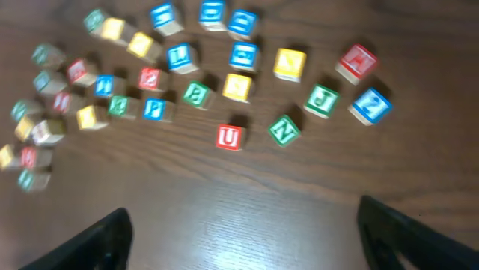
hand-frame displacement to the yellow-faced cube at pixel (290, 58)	right 63 mm, up 31 mm and forward 236 mm
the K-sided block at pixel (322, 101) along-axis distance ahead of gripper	203 mm
